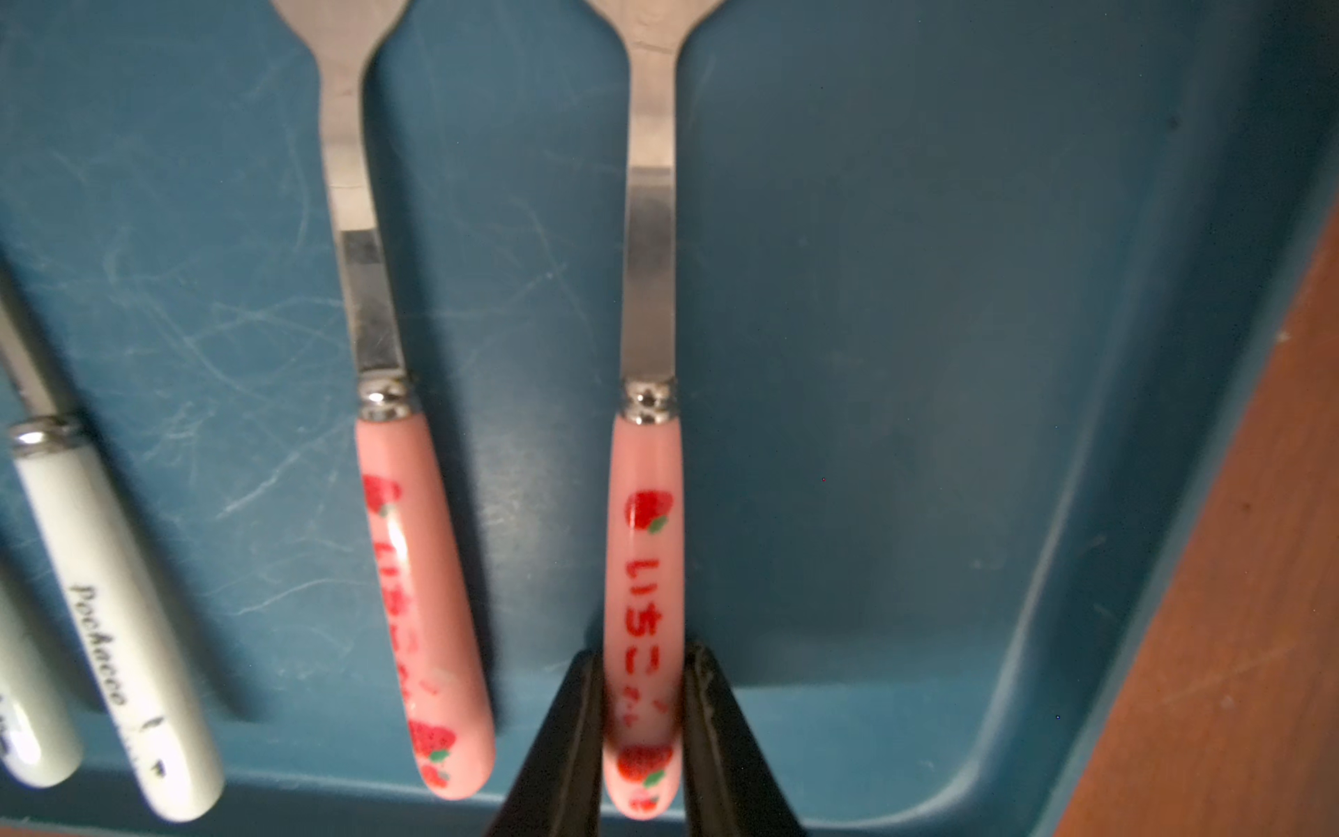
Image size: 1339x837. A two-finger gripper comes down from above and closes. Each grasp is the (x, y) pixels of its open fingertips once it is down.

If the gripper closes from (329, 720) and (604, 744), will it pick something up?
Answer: Yes

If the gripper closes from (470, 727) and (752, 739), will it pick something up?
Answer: No

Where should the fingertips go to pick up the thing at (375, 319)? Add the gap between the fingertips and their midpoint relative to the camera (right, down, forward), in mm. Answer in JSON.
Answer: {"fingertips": [[345, 553], [524, 555]], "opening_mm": 34, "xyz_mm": [-41, 24, 87]}

